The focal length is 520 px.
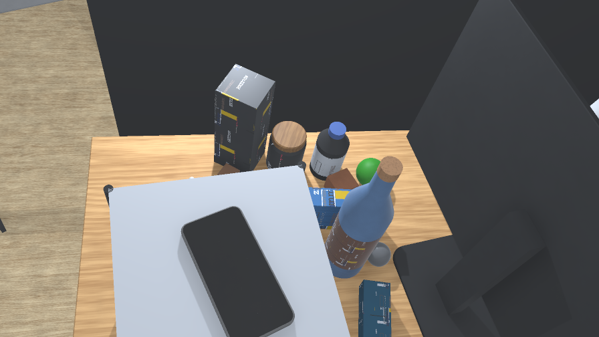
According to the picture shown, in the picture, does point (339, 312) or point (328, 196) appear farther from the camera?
point (328, 196)

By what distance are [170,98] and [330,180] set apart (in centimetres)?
55.2

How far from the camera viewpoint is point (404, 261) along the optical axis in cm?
92.5

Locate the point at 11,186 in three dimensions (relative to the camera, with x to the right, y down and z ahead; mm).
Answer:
(-1047, 64, 1894)

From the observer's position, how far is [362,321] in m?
0.83

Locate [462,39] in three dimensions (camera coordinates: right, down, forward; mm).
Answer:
(239, -189, 764)

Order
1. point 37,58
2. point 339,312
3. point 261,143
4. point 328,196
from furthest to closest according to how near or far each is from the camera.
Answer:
point 37,58
point 261,143
point 328,196
point 339,312

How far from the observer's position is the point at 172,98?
1.31 m

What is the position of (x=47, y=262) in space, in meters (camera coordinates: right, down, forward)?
(-0.851, 0.318, 1.764)

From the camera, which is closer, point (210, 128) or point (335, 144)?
point (335, 144)

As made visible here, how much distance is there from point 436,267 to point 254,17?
636 millimetres

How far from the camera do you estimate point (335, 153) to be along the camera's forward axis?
3.050ft

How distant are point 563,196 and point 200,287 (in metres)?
0.44

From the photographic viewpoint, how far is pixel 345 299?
88.2 cm

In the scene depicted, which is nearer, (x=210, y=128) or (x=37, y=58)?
(x=210, y=128)

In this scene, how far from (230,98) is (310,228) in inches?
11.75

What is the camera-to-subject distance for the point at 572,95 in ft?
1.93

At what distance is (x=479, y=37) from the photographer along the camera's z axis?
28.61 inches

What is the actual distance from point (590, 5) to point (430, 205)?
2.176ft

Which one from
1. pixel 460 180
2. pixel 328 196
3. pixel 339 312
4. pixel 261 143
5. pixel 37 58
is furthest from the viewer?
pixel 37 58

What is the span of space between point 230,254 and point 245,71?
37.5cm

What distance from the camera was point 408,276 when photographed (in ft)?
2.99

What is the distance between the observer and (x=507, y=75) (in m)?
0.69
